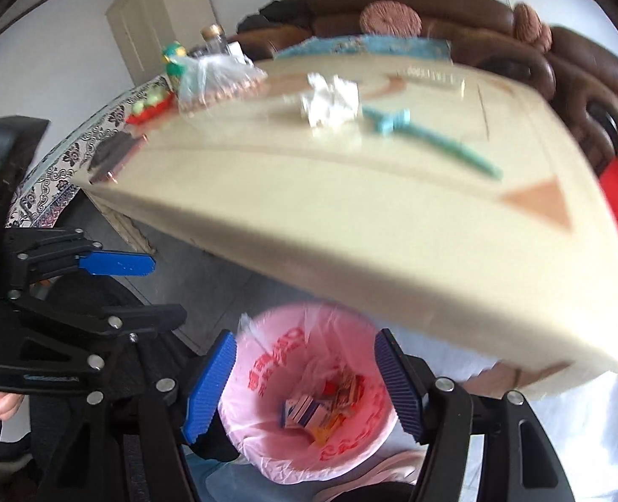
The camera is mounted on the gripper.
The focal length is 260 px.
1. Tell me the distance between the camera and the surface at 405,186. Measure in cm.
22.6
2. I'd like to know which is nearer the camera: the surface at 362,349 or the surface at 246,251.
surface at 246,251
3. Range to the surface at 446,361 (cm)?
52.1
